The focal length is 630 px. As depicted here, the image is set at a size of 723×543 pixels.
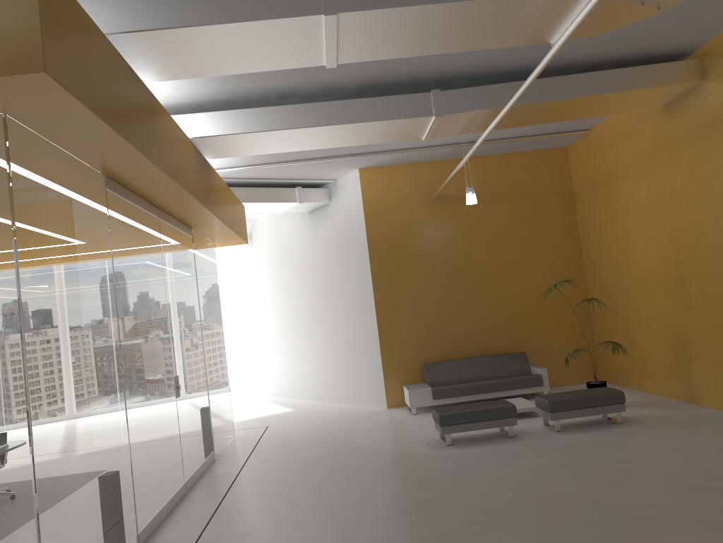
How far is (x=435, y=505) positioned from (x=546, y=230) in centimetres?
746

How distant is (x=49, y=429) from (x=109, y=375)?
1172 millimetres

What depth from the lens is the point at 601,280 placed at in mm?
11198

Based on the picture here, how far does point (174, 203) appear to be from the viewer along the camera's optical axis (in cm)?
720

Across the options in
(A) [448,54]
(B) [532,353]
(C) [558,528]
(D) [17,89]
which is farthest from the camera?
(B) [532,353]

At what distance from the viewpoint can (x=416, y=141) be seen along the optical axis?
34.1 ft

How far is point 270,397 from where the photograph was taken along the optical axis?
1549 centimetres

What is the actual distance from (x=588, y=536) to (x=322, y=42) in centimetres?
441

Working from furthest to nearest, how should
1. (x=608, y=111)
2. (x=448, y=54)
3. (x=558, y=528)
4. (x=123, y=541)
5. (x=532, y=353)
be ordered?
(x=532, y=353) > (x=608, y=111) > (x=448, y=54) > (x=123, y=541) > (x=558, y=528)

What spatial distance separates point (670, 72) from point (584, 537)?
5.76 m

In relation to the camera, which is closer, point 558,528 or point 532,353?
point 558,528

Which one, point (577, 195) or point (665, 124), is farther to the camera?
point (577, 195)

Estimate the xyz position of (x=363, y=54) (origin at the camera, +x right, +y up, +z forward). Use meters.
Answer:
(0.02, 1.97, 5.69)

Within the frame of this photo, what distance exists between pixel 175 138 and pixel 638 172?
6812 mm

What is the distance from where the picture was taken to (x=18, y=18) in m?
3.42

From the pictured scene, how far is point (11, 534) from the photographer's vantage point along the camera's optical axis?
372cm

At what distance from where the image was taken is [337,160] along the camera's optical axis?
11.0 metres

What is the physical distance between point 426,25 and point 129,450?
443 cm

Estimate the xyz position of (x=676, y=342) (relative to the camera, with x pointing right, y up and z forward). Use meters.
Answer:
(4.50, -1.01, 8.95)

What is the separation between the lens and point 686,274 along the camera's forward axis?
8493mm

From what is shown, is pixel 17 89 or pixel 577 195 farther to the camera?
pixel 577 195

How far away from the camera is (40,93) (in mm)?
3687

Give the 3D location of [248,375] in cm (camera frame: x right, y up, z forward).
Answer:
(-309, -284, 1707)
